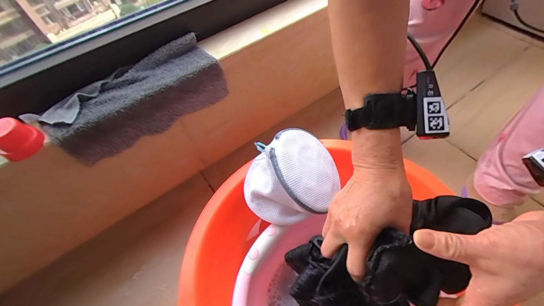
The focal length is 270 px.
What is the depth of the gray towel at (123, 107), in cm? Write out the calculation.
Endpoints: (52, 142), (218, 60)
Real span ≈ 37.0 cm
Span in the image = √((218 - 52)² + (142 - 60)²) = 185 px
Depth = focal length · real span / span in the image = 270 · 37.0 / 185 = 54.0 cm
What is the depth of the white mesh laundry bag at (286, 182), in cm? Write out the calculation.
Endpoints: (243, 185), (340, 185)
Real span ≈ 17.7 cm
Span in the image = 340 - 243 = 97 px
Depth = focal length · real span / span in the image = 270 · 17.7 / 97 = 49.3 cm
